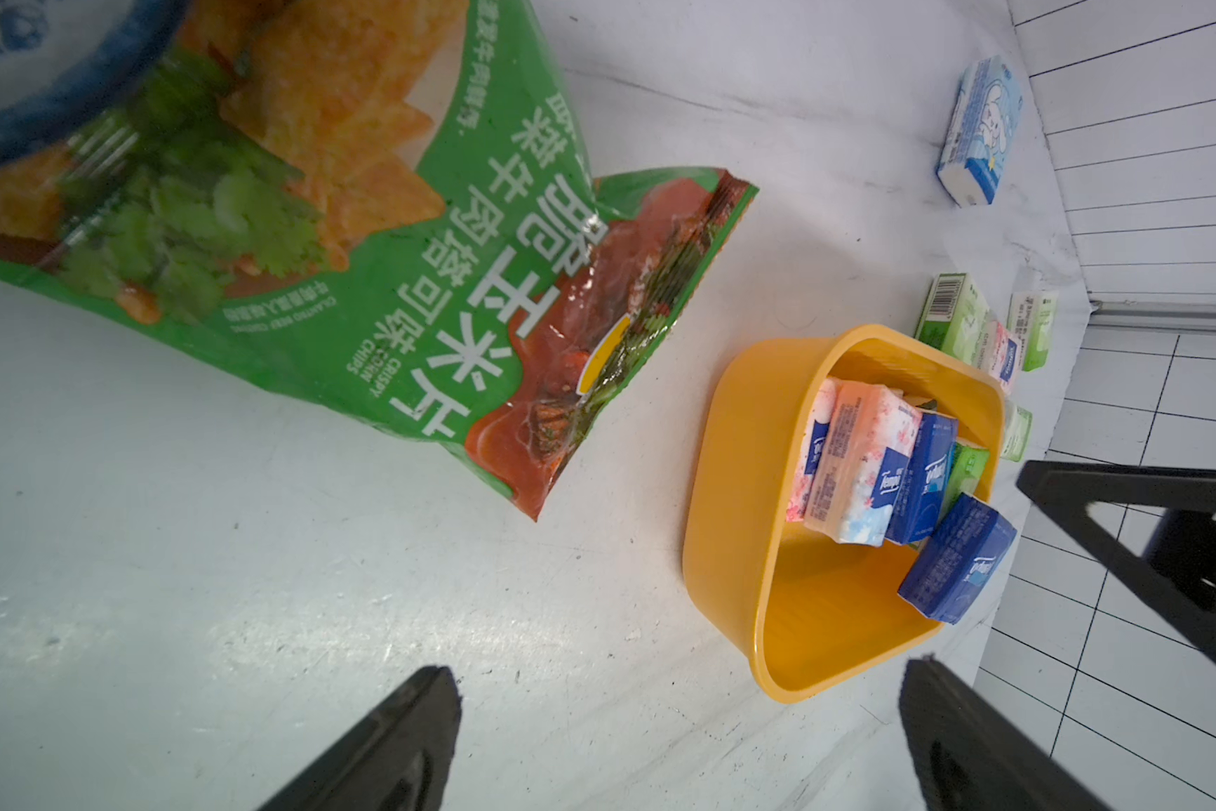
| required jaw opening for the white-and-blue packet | 1.9 inches |
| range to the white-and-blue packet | 12.4 inches |
